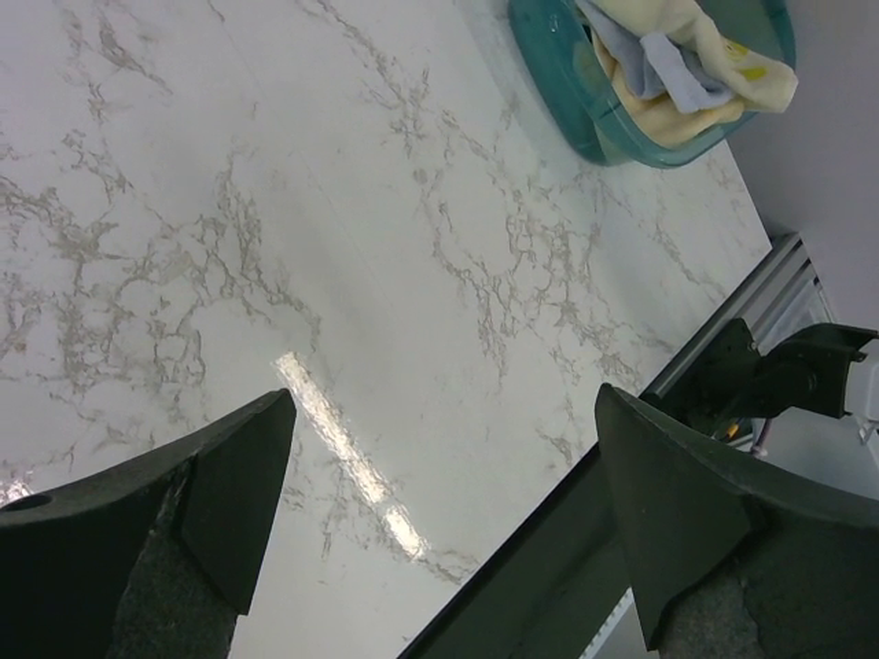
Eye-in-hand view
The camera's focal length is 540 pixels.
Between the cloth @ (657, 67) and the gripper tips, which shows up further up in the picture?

the cloth @ (657, 67)

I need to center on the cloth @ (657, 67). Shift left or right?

right

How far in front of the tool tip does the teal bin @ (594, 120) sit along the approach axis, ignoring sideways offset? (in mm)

about 335 mm

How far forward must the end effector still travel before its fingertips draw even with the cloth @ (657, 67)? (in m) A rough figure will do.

about 0.38 m

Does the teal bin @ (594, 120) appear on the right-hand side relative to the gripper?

yes

